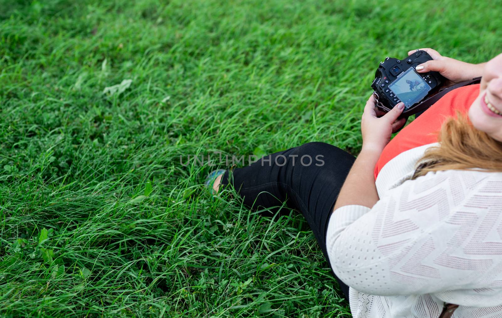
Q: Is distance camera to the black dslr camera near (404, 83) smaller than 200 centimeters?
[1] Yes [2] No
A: [1] Yes
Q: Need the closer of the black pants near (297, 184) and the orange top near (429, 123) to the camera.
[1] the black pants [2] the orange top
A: [2] the orange top
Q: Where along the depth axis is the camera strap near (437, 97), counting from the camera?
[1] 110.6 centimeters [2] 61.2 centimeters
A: [1] 110.6 centimeters
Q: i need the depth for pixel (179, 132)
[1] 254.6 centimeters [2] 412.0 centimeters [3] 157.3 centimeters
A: [3] 157.3 centimeters
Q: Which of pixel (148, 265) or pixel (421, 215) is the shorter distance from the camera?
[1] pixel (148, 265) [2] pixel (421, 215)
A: [2] pixel (421, 215)
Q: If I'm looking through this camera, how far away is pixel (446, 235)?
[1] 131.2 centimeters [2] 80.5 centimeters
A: [2] 80.5 centimeters
